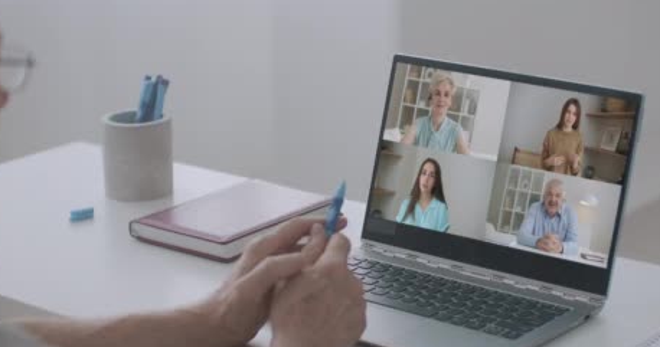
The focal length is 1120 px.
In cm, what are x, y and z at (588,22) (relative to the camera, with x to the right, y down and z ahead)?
(63, -37, 271)

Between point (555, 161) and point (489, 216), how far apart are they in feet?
0.37

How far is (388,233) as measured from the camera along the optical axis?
1.45m

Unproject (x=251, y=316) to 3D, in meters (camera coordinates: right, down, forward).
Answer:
(-0.08, 0.15, 1.20)

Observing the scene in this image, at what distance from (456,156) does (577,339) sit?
0.91 ft

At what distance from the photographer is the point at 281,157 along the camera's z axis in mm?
3379

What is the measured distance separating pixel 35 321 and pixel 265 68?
2145 mm

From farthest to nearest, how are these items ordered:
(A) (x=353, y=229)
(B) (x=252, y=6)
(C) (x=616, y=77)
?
1. (B) (x=252, y=6)
2. (C) (x=616, y=77)
3. (A) (x=353, y=229)

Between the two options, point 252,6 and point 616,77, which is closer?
point 616,77

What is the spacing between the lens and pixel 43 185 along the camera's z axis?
1787mm

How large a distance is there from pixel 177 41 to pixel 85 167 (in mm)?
1494

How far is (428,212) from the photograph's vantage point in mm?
1407

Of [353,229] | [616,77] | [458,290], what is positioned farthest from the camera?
[616,77]

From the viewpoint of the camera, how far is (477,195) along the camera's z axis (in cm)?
136

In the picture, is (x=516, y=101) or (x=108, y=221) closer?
(x=516, y=101)

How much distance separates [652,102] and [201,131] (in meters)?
1.37

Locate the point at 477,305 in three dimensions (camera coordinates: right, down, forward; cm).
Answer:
(17, 15, 129)

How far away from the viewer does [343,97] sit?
317 cm

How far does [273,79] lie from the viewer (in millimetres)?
3306

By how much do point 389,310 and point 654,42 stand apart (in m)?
1.61

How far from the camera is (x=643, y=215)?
2.74 meters

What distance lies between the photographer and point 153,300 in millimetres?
1323

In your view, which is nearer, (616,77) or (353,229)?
(353,229)
